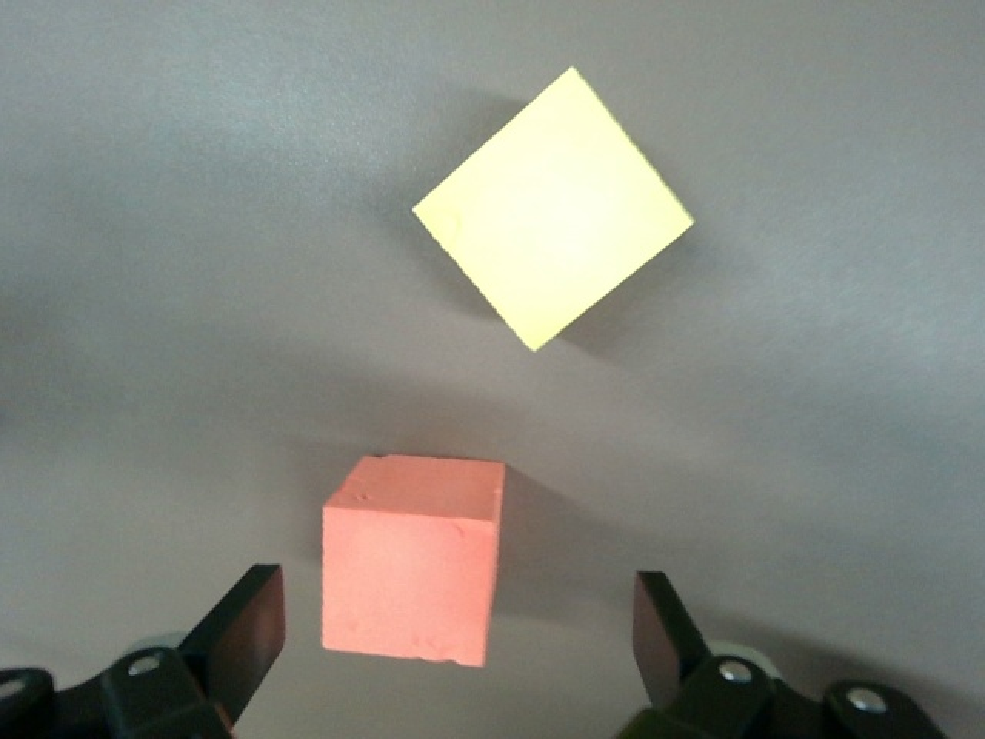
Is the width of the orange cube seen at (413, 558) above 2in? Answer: yes
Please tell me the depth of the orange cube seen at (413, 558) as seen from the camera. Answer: 8in or so.
